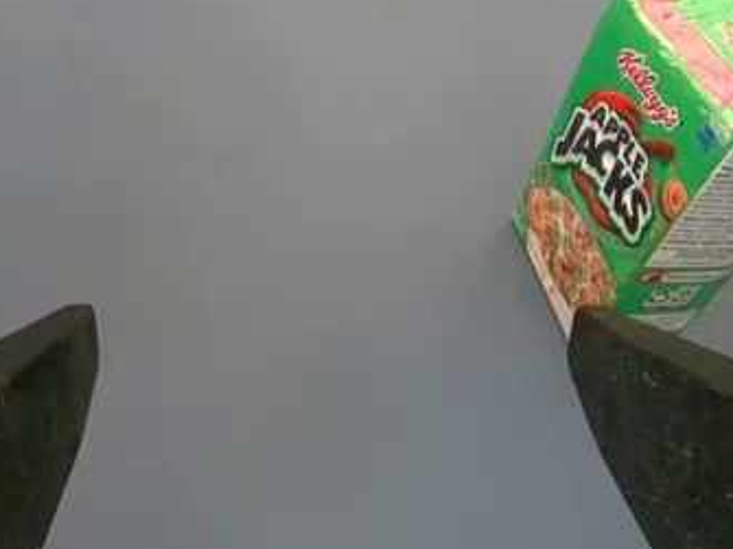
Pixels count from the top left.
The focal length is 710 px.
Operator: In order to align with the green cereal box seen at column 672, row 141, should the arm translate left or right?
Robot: right
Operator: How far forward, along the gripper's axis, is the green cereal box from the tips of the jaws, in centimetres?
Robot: 10.8
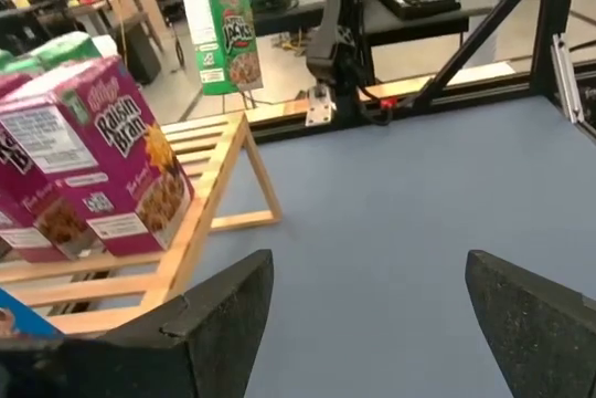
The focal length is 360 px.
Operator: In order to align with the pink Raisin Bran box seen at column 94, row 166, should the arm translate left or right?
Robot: left
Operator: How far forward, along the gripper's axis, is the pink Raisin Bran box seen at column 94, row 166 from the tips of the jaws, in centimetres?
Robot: 10.8
